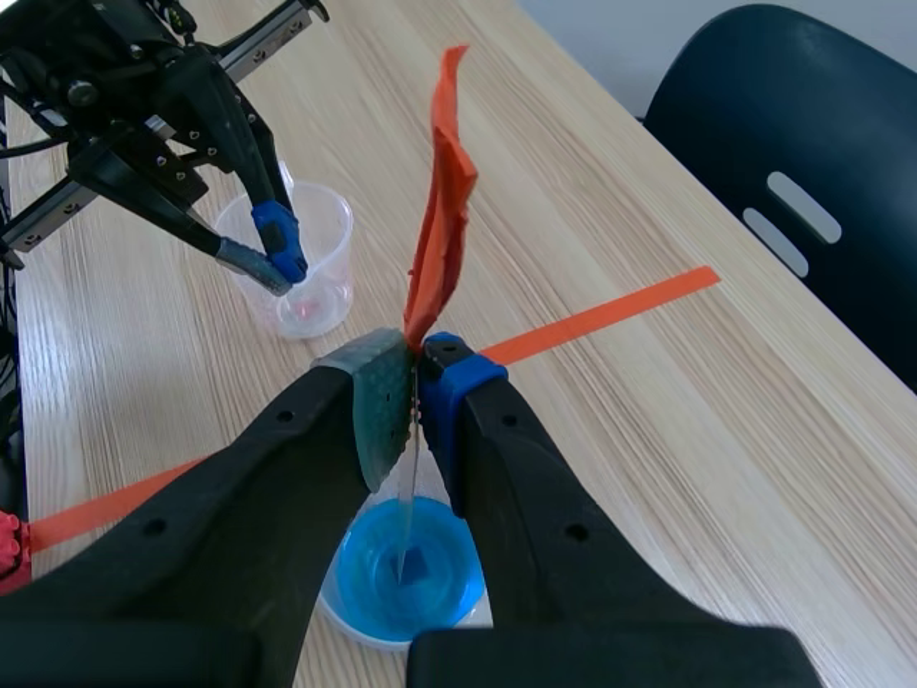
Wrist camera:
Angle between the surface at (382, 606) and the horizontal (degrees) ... 34 degrees
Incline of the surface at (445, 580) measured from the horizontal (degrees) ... 21 degrees
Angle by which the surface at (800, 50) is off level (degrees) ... 50 degrees
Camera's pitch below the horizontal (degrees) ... 57 degrees
